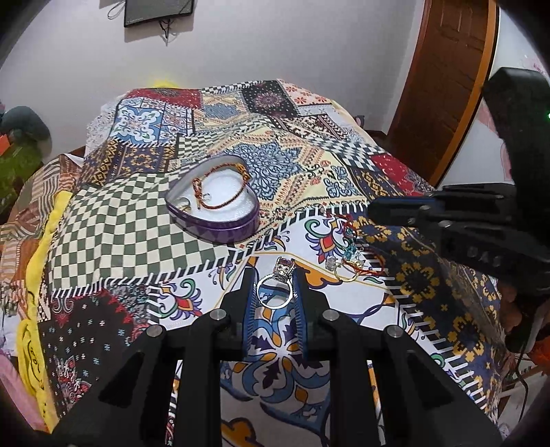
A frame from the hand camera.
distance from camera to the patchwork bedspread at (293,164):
28 cm.
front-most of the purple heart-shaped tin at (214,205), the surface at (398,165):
The purple heart-shaped tin at (214,205).
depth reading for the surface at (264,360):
11 cm.
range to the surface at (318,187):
23 cm.
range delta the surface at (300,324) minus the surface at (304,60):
-109 cm.
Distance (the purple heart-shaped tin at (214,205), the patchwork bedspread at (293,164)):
12 cm.
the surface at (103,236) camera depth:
18 cm.
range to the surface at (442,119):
122 cm.
